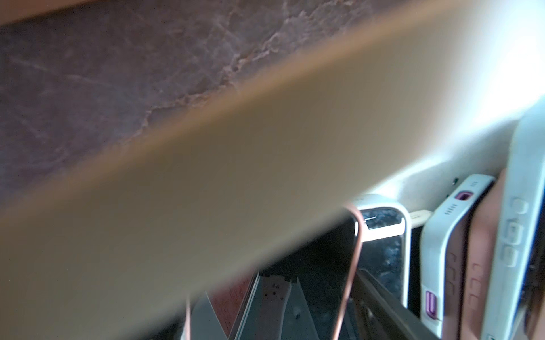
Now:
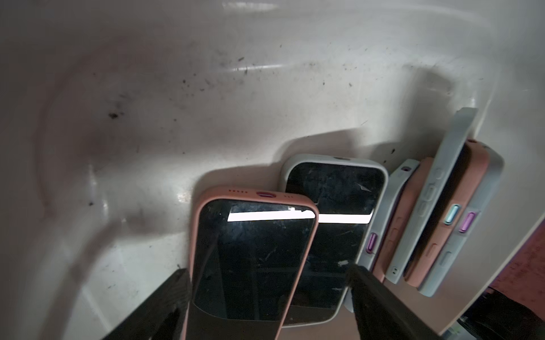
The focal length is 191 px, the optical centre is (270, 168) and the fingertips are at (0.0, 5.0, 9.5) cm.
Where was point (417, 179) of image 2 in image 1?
[490, 209]
